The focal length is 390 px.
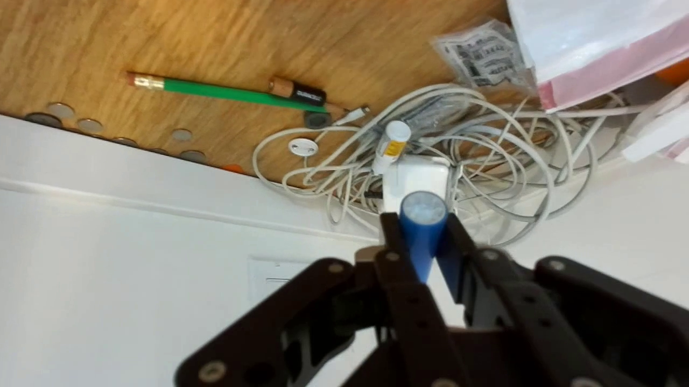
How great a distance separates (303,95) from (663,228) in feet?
1.329

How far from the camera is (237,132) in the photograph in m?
0.389

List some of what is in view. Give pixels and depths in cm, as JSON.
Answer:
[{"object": "blue marker", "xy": [423, 239], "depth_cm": 15.2}, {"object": "light switch", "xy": [265, 272], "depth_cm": 44.5}, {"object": "battery", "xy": [296, 91], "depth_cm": 33.0}, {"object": "green pencil", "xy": [220, 91], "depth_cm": 32.3}]

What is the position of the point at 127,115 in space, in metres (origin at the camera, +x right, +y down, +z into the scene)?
(-0.189, -0.070, 0.341)

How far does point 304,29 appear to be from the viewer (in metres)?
0.286

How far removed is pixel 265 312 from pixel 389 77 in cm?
28.7

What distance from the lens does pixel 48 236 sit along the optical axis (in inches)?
12.25

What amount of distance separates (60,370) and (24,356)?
0.024m

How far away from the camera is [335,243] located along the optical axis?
0.554 metres

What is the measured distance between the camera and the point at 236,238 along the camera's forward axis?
0.437m

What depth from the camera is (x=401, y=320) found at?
90 mm

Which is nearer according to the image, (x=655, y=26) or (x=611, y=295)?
(x=611, y=295)

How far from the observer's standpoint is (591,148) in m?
0.415

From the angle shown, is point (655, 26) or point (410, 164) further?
point (410, 164)

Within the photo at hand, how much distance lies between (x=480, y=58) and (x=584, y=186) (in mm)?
211

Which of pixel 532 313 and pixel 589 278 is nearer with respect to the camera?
pixel 532 313

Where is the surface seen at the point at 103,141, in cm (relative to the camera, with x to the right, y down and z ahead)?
(-22.3, -5.1, 36.2)

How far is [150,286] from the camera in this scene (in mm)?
349
